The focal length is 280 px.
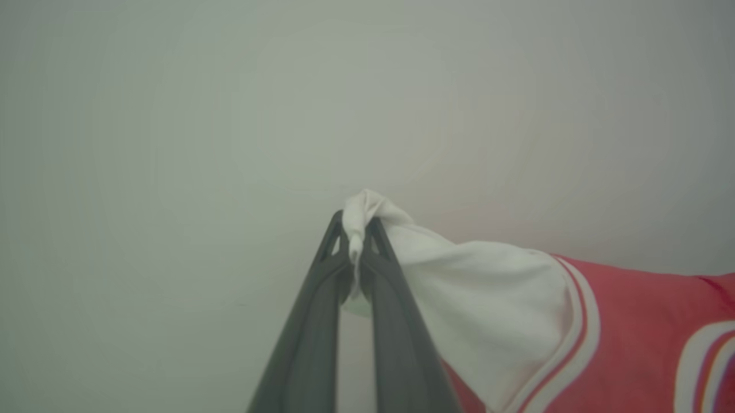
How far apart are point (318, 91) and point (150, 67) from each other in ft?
0.463

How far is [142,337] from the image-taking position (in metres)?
0.320

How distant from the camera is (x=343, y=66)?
0.765ft

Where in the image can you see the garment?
[632,332]

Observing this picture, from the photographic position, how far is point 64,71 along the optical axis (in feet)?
0.737

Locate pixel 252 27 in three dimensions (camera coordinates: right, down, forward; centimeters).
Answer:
(-8.9, -13.6, 22.1)

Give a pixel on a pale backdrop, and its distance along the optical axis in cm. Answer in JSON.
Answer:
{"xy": [229, 114], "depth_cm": 24.3}

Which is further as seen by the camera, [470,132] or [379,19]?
[470,132]

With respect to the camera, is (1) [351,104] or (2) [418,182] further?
(2) [418,182]

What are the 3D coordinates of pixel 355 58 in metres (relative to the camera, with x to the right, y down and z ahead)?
(-0.007, -0.116, 0.231)

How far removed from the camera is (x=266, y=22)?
8.66 inches

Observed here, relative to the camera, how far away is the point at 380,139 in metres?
0.258

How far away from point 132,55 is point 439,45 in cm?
25.4

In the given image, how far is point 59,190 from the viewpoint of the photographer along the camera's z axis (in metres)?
0.263

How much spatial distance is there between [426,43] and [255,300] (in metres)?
0.329

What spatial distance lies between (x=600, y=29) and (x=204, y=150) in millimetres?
398

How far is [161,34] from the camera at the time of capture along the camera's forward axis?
220 mm

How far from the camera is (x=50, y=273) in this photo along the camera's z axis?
0.923ft

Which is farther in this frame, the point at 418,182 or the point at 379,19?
the point at 418,182
